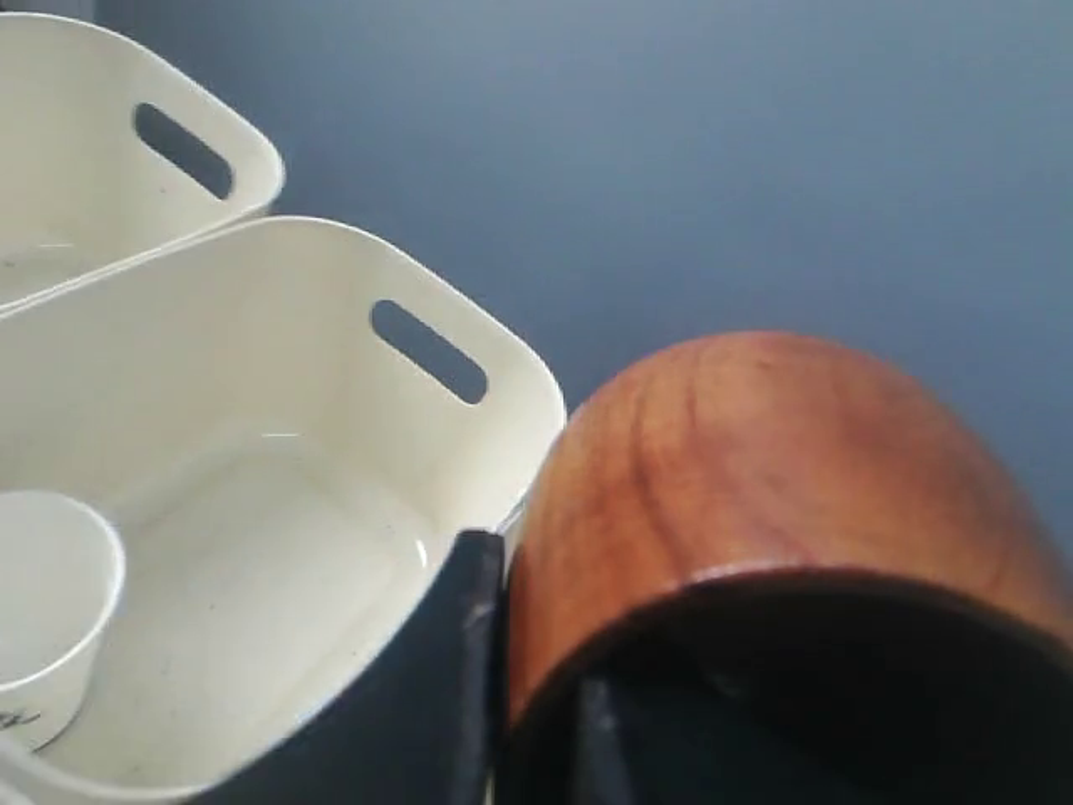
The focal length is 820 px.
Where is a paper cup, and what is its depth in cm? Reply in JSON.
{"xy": [51, 612], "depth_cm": 31.5}
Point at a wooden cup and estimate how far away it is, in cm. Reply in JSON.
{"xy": [755, 487], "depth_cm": 8.2}
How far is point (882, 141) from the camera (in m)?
0.590
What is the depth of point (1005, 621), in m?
0.076
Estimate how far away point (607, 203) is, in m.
0.720
